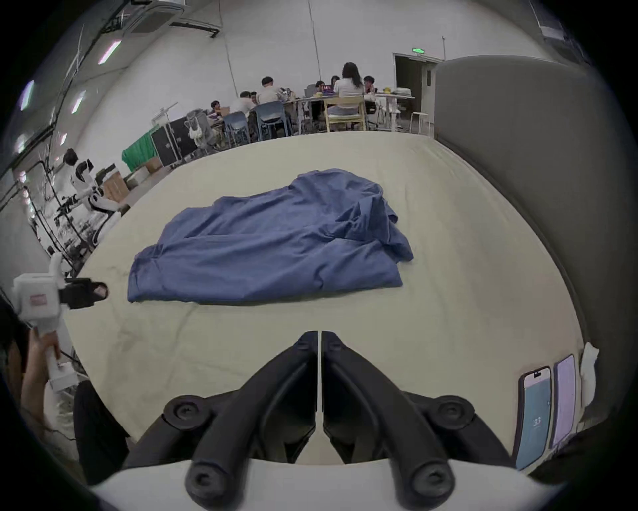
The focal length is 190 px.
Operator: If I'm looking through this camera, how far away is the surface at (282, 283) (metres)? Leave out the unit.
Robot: 0.273
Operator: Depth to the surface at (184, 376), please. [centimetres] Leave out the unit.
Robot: 19.4
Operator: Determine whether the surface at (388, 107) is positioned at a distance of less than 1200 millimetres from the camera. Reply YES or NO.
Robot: NO.
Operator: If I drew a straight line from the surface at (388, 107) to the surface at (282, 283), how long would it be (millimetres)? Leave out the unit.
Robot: 3950
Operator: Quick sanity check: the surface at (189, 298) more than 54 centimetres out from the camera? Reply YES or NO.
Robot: NO.
